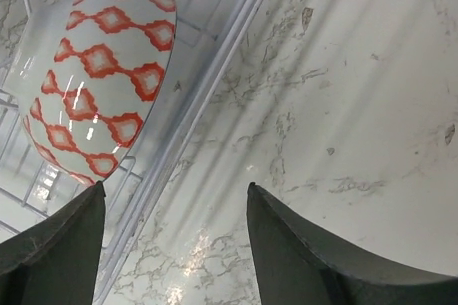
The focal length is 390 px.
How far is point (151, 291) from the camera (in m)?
0.313
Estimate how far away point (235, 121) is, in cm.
28.5
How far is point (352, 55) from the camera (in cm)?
26.9
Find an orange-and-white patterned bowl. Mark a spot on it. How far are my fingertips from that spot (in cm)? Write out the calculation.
Where the fingertips would meet: at (175, 195), depth ~ 14.9 cm
Orange-and-white patterned bowl: at (85, 77), depth ~ 16.6 cm
Forward = object depth - fingertip depth = 16.6 - 14.9 = 1.7 cm
Right of the fingertips ~ -3.8 cm
Down from the fingertips ~ -4.8 cm
Straight-line distance = sqrt(forward**2 + right**2 + down**2) = sqrt(1.7**2 + (-3.8)**2 + (-4.8)**2) = 6.4 cm
